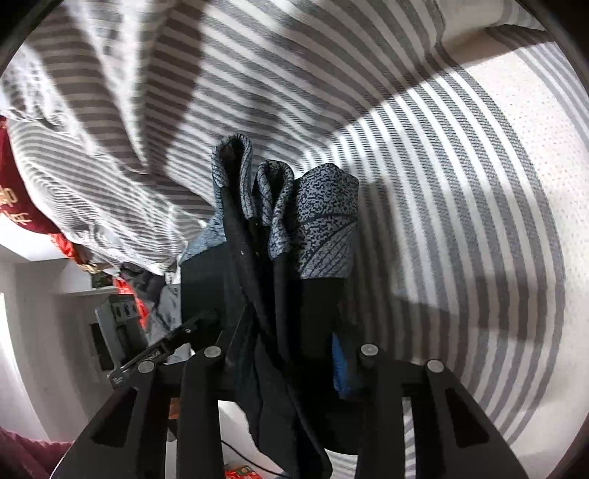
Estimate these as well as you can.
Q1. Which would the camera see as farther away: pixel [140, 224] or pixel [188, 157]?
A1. Pixel [140, 224]

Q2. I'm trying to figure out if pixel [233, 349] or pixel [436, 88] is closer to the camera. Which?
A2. Pixel [233, 349]

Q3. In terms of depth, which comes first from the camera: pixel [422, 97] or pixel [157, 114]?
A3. Pixel [422, 97]

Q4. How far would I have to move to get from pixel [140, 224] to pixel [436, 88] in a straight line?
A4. About 50.2 centimeters

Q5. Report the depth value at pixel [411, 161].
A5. About 13.6 centimeters

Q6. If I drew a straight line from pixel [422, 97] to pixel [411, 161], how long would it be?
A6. About 5.7 centimeters

